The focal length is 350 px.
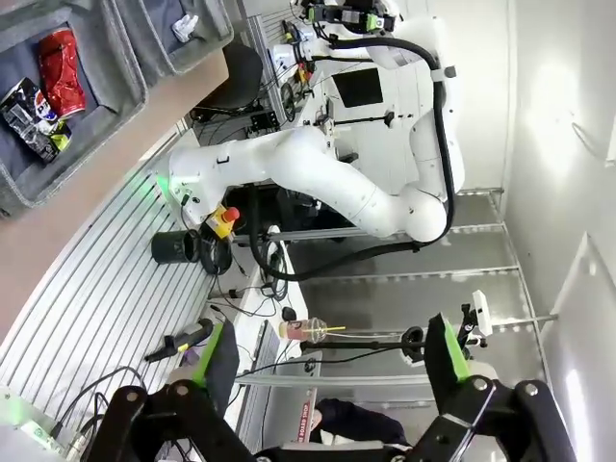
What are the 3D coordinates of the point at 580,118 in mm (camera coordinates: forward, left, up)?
(1822, -1884, 821)

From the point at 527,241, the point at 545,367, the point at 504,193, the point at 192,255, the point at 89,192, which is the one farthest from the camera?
the point at 504,193

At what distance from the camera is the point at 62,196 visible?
1.294 ft

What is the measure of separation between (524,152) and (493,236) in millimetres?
887

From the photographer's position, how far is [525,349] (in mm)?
2278

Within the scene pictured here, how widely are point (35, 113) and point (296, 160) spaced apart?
0.52 metres

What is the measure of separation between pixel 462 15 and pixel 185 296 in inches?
136.64

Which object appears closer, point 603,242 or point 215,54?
point 215,54

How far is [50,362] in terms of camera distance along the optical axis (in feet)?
1.49

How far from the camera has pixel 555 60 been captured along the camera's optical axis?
6.523 feet

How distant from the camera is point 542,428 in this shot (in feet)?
0.23

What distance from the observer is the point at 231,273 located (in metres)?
1.09

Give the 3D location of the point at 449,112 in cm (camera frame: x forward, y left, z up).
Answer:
(66.3, -29.0, 26.0)

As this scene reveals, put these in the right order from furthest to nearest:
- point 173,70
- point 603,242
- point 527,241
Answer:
point 527,241, point 603,242, point 173,70

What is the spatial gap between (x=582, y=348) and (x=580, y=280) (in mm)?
483

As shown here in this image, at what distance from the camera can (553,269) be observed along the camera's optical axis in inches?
94.71

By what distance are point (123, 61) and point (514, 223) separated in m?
3.67

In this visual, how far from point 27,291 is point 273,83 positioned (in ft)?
5.25

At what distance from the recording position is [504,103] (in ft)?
10.05

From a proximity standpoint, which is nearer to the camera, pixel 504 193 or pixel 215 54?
pixel 215 54

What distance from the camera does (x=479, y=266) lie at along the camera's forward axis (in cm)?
281.3

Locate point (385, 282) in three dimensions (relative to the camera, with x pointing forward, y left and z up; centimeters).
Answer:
(295.1, -63.5, -39.9)

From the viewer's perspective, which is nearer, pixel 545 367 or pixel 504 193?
pixel 545 367
